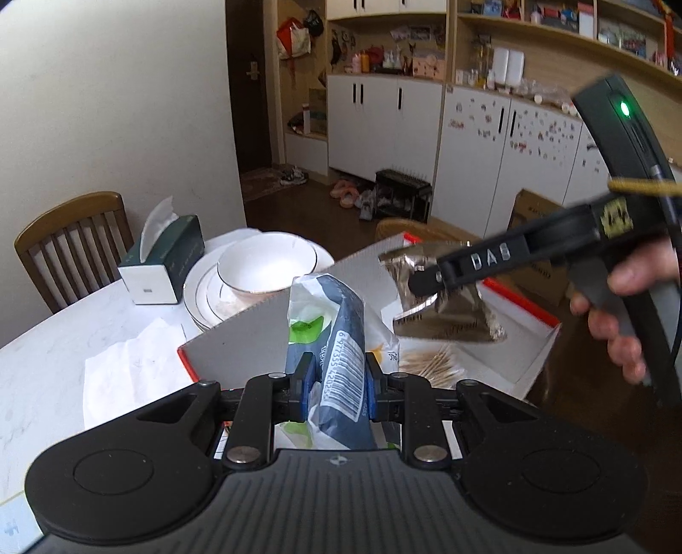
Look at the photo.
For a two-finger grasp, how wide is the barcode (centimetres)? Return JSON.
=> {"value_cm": 1.4}
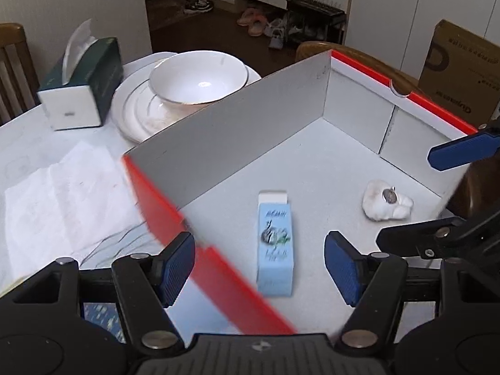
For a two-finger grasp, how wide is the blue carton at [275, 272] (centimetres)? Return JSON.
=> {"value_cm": 3.0}
